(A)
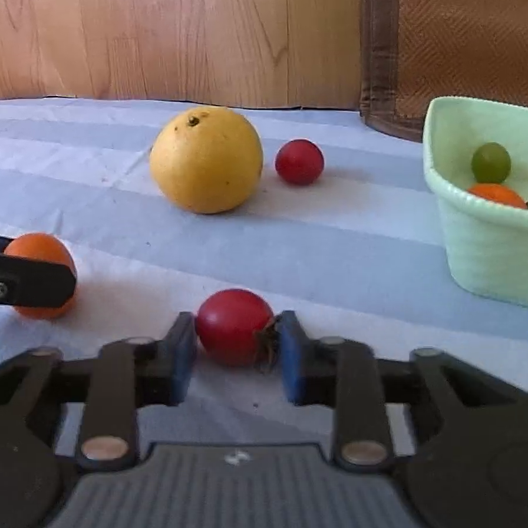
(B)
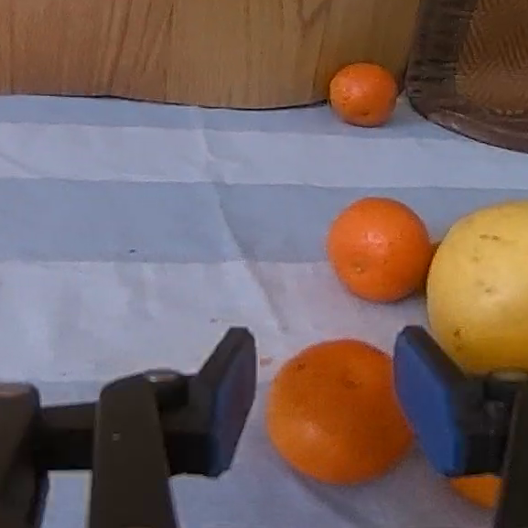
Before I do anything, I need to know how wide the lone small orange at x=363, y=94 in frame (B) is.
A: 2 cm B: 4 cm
B
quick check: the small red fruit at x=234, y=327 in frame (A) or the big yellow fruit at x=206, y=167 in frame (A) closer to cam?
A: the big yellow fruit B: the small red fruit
B
